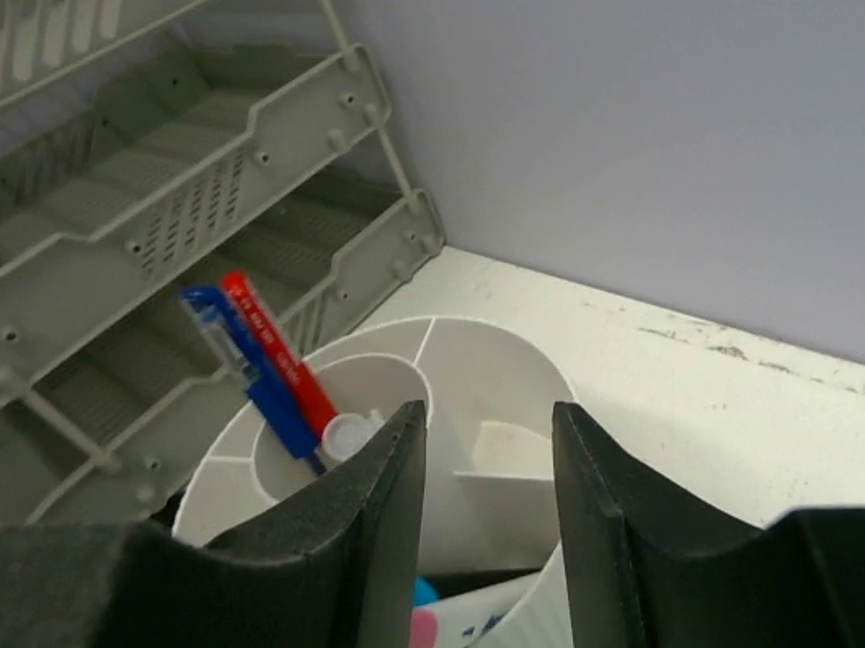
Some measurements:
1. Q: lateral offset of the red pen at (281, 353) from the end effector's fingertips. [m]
0.07 metres left
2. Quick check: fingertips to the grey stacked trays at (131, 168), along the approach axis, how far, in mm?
311 millimetres
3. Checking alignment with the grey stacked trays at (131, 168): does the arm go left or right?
left
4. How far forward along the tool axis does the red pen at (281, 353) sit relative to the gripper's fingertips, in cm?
5 centimetres
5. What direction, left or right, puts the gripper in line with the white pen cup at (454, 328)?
left
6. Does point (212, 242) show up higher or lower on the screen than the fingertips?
higher
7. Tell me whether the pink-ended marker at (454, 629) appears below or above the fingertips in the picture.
below
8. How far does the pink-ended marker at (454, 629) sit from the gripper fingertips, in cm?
6 centimetres
